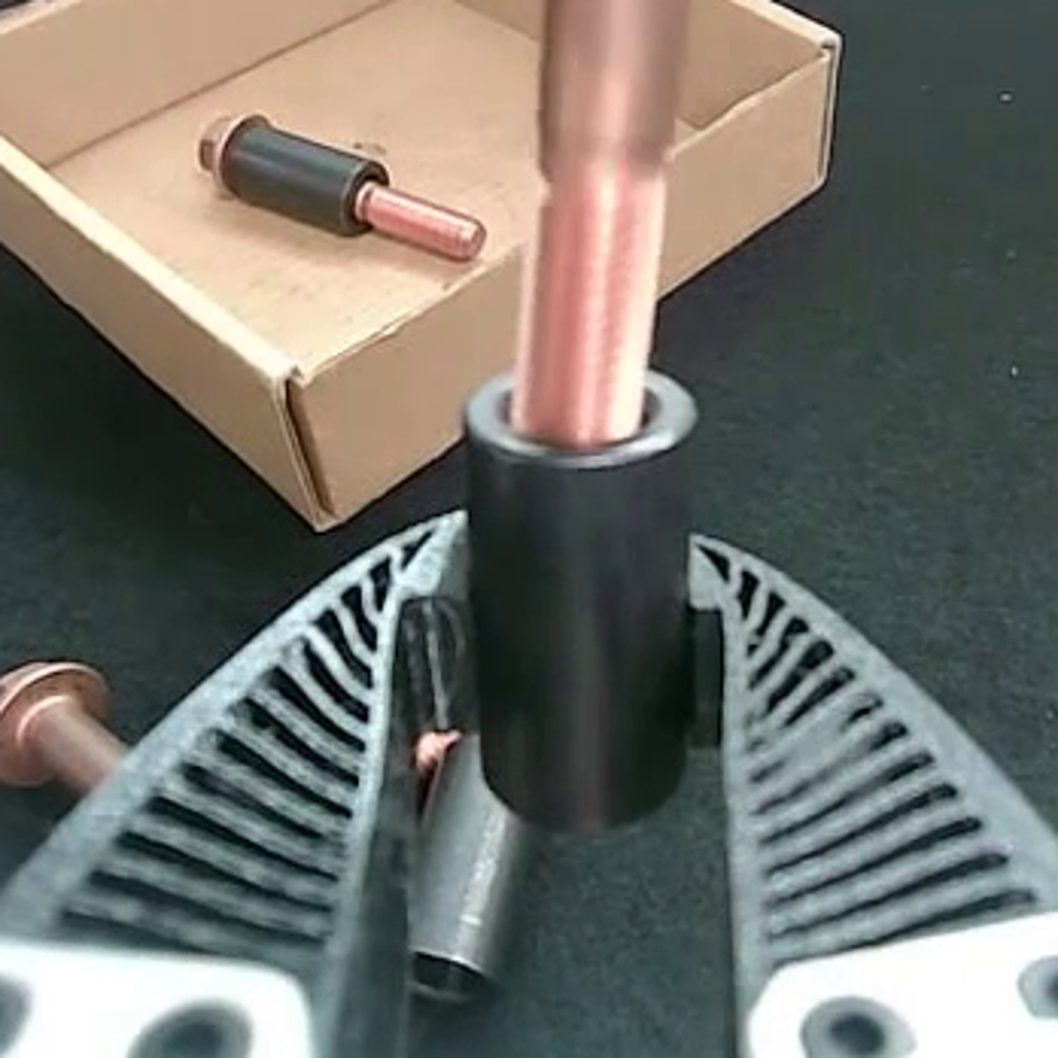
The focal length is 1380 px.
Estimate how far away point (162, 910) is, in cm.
8.5
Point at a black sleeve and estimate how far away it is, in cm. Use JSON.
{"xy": [582, 597], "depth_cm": 11.1}
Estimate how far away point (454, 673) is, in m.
0.114
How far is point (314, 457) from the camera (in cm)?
26.5
